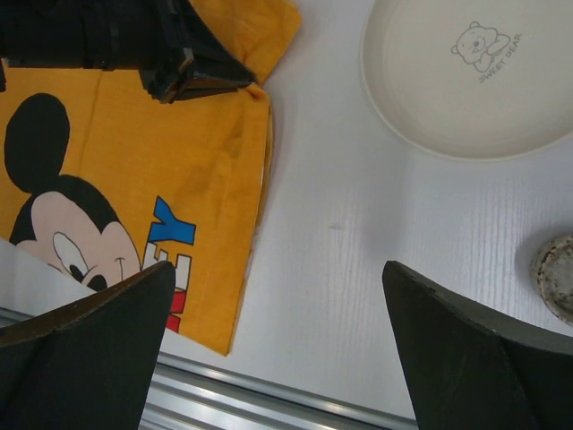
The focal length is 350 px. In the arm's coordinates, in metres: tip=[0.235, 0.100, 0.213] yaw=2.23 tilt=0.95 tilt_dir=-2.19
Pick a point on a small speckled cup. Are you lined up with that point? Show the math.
Small speckled cup: pixel (551, 264)
Going straight down, the gripper lands at: (358, 244)
Offset right in the image: about 0.154 m
Offset up in the image: about -0.012 m
Image right, in the arm's axes = (cos(yaw), sin(yaw)) = (cos(2.23), sin(2.23)) = (-0.612, 0.790)
Image up, in the arm's axes = (-sin(yaw), cos(yaw)) = (-0.790, -0.612)
Move = offset right * image right + offset up * image up = 0.154 * (-0.612, 0.790) + (-0.012) * (-0.790, -0.612) = (-0.085, 0.129) m
Goal = tip + move = (0.235, 0.100) + (-0.085, 0.129) = (0.150, 0.229) m
Length of the move = sqrt((-0.085)^2 + 0.129^2) = 0.154 m
Lined up (within 0.02 m)? 0.154 >= 0.02, so no
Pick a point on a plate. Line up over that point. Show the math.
Plate: pixel (468, 78)
Going straight down, the gripper lands at: (358, 244)
Offset right in the image: about 0.095 m
Offset up in the image: about 0.145 m
Image right, in the arm's axes = (cos(yaw), sin(yaw)) = (cos(2.23), sin(2.23)) = (-0.612, 0.790)
Image up, in the arm's axes = (-sin(yaw), cos(yaw)) = (-0.790, -0.612)
Move = offset right * image right + offset up * image up = 0.095 * (-0.612, 0.790) + 0.145 * (-0.790, -0.612) = (-0.173, -0.014) m
Goal = tip + move = (0.235, 0.100) + (-0.173, -0.014) = (0.062, 0.086) m
Length of the move = sqrt((-0.173)^2 + (-0.014)^2) = 0.174 m
Lined up already (within 0.02 m)? 0.174 >= 0.02, so no
